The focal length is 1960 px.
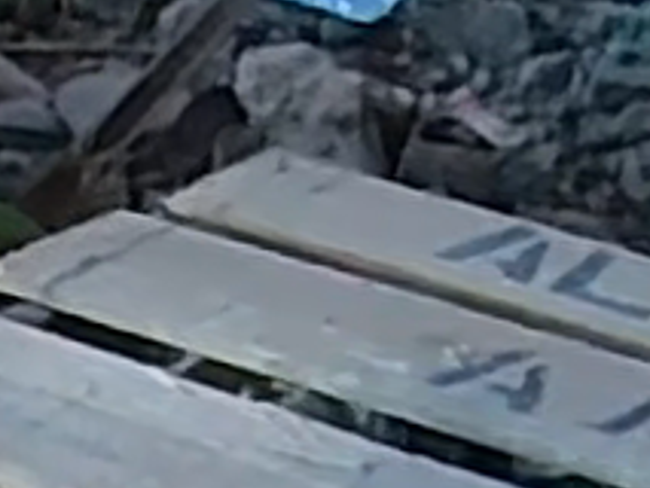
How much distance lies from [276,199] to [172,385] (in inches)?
7.64

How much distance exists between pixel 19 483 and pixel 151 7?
3.845ft

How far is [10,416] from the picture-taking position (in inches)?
22.88

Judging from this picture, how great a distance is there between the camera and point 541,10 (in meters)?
1.71

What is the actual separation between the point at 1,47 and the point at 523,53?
0.43 metres

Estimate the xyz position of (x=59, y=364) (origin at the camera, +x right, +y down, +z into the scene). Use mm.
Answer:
(-83, 37, 613)

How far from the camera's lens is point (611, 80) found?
1590mm

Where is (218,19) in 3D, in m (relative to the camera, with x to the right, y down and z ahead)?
(-0.085, -0.179, 1.556)

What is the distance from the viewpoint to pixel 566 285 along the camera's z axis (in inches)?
29.61

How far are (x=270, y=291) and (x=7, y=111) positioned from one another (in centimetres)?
88.6

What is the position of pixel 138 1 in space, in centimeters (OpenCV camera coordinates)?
(-16.1, -21.0, 168.6)

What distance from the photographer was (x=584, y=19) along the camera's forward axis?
5.577ft

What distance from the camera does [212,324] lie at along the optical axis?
65.6 cm

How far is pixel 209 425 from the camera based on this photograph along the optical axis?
589 millimetres

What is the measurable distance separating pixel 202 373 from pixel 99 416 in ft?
0.17

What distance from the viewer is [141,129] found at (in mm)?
1433

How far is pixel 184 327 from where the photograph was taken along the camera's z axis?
0.66 m
